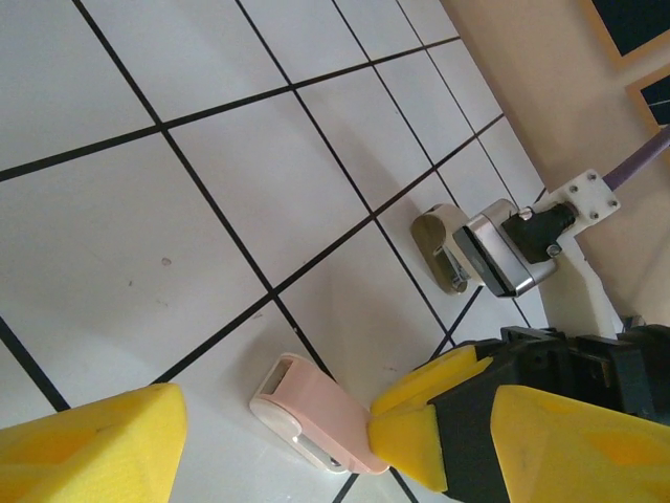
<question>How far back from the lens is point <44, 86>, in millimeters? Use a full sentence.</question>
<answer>Looking through the camera, point <44, 86> is about 176 millimeters away.</answer>
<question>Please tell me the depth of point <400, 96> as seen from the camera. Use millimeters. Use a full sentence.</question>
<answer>Point <400, 96> sits 349 millimeters from the camera.</answer>
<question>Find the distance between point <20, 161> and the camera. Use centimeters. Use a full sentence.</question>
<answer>Seen from the camera, point <20, 161> lies at a depth of 16.2 centimeters.</answer>
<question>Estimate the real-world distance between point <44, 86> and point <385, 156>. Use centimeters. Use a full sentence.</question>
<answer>A string stretched from point <44, 86> to point <385, 156> would measure 21.2 centimeters.</answer>
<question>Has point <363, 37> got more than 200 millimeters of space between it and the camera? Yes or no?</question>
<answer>yes</answer>
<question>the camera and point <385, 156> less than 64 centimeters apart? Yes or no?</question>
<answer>yes</answer>
